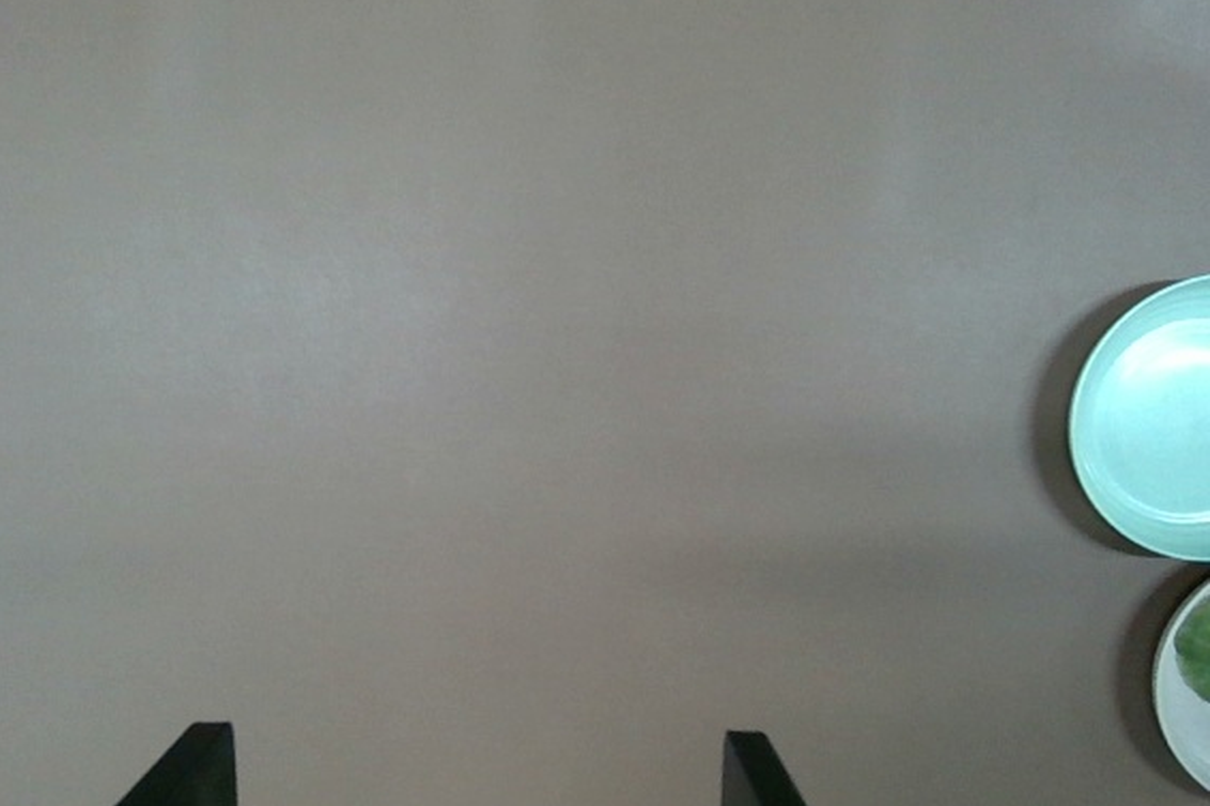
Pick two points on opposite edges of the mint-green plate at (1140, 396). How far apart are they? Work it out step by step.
Actual span ≈ 16.6 cm
Edges: (1139, 304), (1139, 544)
Apparent span = 544 - 304 = 240 px
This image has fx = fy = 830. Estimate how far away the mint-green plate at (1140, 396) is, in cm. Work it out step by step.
Distance = focal length · actual span / apparent span = 830 · 16.6 / 240 = 57.4 cm
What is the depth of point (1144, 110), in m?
0.566
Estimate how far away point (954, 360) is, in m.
0.591
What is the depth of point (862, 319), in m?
0.591
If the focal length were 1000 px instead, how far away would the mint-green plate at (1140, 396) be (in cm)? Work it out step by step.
Distance = focal length · actual span / apparent span = 1000 · 16.6 / 240 = 69.2 cm
